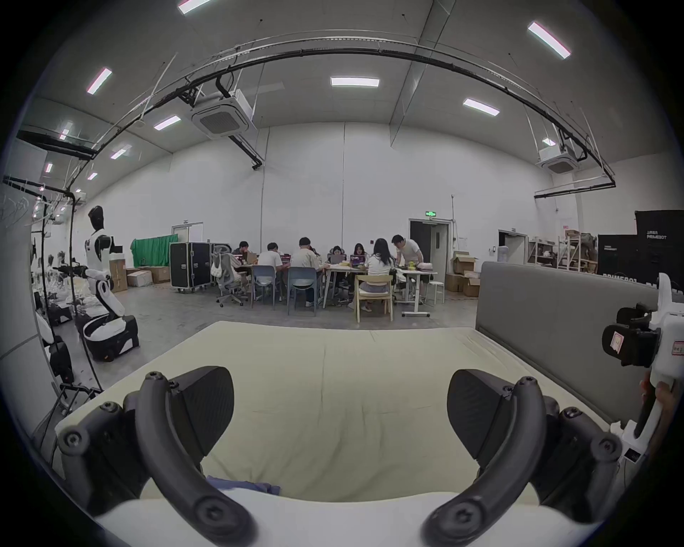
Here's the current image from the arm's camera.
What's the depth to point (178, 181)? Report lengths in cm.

559.6 centimeters

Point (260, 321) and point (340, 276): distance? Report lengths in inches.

92.3 inches

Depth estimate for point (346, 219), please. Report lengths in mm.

5868 millimeters

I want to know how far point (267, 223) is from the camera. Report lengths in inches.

230.9 inches

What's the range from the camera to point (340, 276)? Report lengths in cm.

476.7 centimeters

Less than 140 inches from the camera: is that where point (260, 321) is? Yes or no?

Yes

